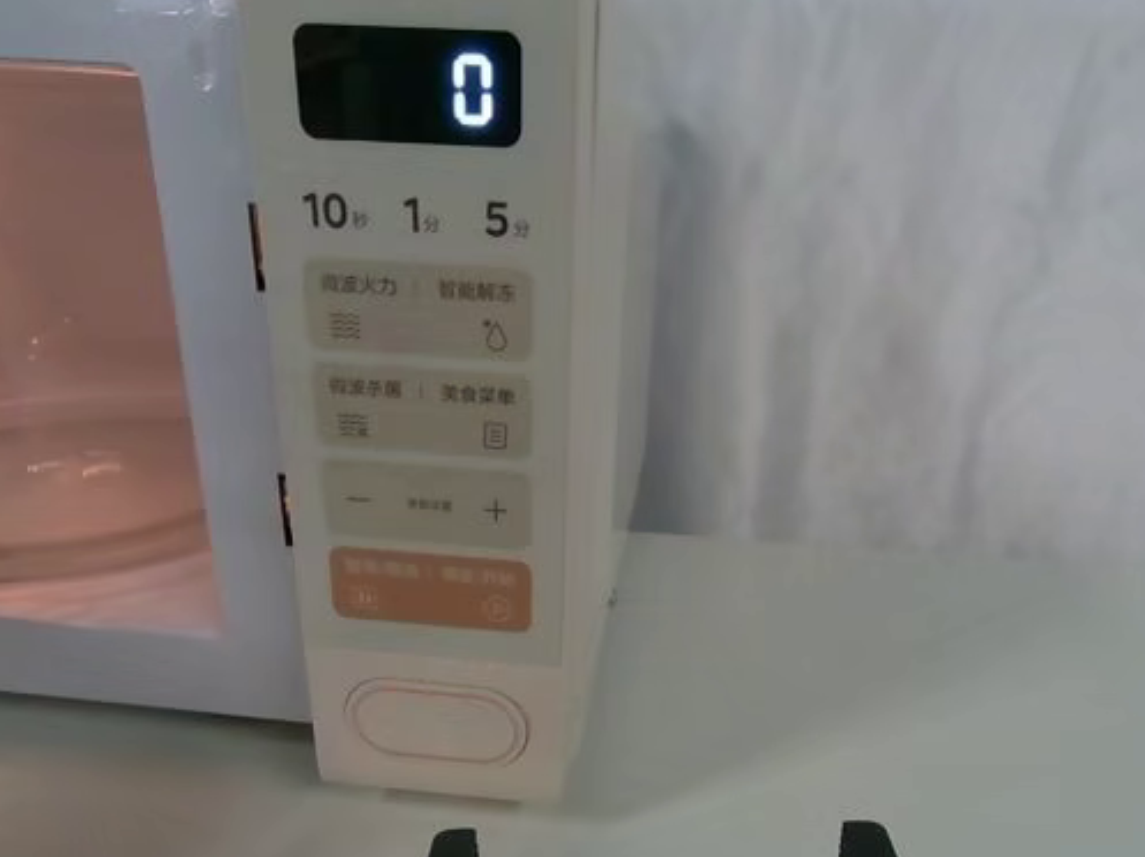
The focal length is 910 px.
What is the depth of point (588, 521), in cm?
26.3
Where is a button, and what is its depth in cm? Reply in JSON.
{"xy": [411, 719], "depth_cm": 27.9}
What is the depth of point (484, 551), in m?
0.253
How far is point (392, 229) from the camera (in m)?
0.219
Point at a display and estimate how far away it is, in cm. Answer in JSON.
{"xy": [374, 84], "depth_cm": 20.6}
